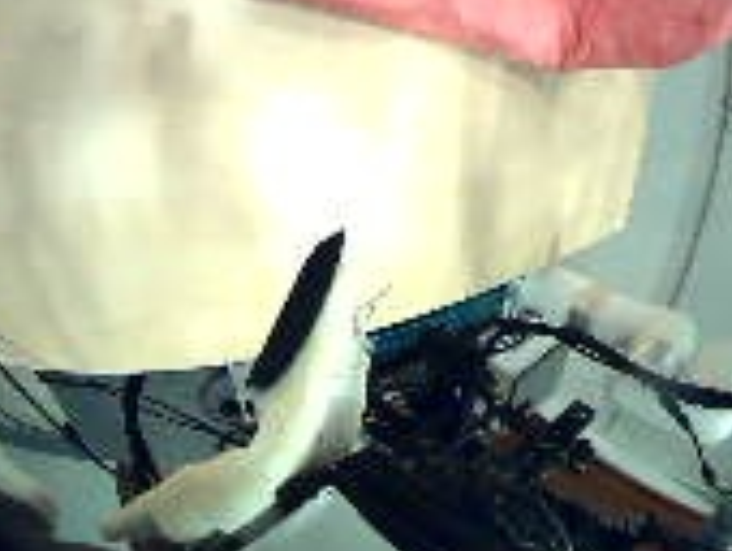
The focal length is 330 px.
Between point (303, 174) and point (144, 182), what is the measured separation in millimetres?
125

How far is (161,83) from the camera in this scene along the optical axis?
7.22 inches

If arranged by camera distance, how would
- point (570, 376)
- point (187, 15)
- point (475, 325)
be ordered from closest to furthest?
1. point (187, 15)
2. point (475, 325)
3. point (570, 376)

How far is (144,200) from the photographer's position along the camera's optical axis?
0.224 metres

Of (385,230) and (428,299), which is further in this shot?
(428,299)

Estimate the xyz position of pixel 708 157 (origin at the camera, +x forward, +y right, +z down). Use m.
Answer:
(0.664, 1.120, -0.261)

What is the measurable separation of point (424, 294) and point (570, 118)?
33.6 cm

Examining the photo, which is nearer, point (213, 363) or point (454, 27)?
point (454, 27)

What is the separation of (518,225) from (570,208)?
0.149 m

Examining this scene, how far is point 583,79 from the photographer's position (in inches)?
14.09

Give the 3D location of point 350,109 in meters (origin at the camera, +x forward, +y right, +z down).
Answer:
(0.248, -0.016, -0.134)

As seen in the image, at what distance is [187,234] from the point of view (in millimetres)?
252

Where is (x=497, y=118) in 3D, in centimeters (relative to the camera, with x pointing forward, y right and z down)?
(32.1, 14.9, -17.2)

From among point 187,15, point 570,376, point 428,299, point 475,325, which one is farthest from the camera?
point 570,376

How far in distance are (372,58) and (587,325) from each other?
1.655 feet

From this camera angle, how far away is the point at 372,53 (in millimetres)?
227

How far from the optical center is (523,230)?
0.447 metres

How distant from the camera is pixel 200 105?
0.202 m

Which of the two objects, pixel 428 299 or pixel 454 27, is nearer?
pixel 454 27

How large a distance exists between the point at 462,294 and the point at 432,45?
324 mm

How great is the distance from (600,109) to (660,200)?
31.07 inches

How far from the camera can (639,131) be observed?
1.731 ft

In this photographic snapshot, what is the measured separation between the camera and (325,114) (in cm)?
24.2
